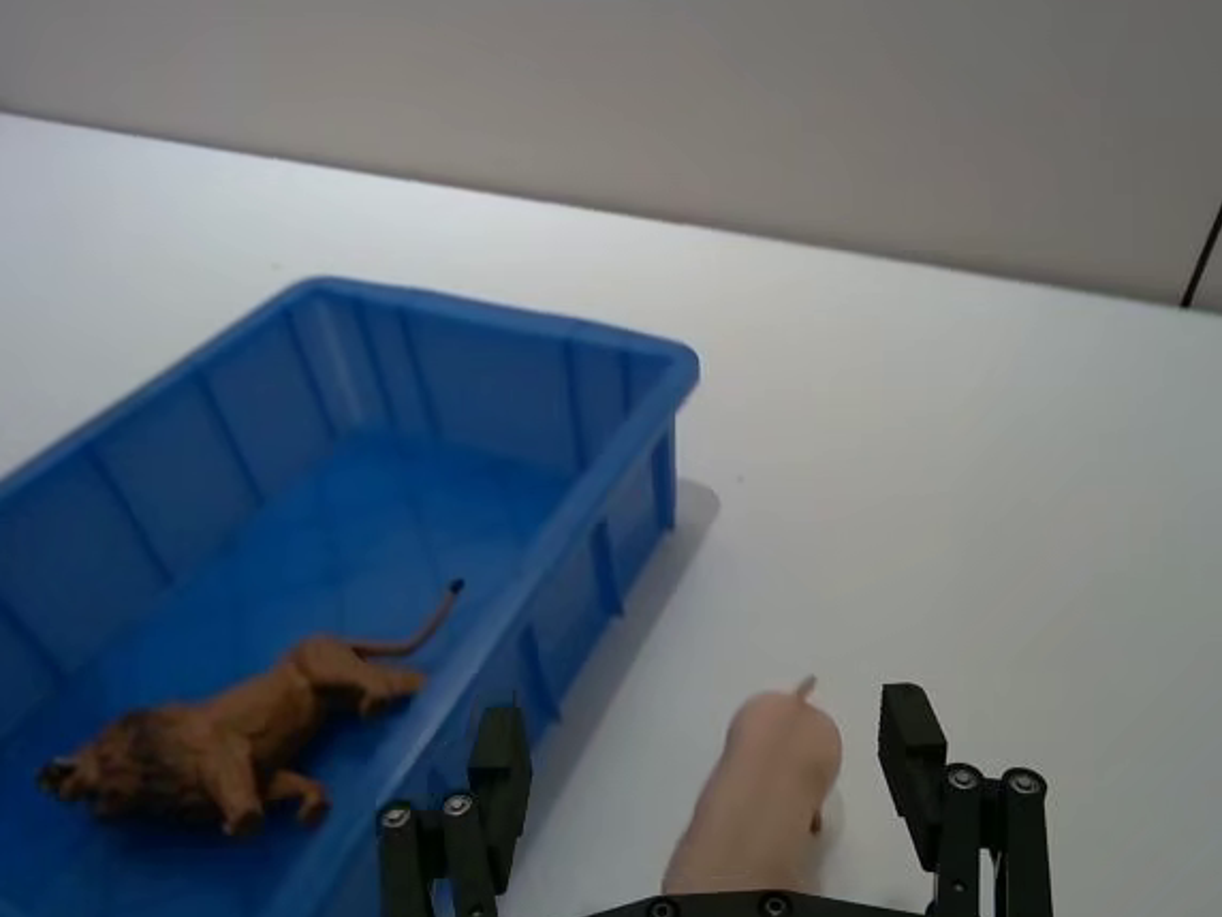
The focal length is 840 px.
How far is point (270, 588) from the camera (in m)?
0.31
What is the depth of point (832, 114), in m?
0.46
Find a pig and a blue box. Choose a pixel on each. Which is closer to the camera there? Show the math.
Pig: pixel (753, 832), depth ≈ 19.1 cm
Blue box: pixel (372, 443), depth ≈ 37.0 cm
Comparison: 19.1 < 37.0
Answer: pig
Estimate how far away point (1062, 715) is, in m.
0.27
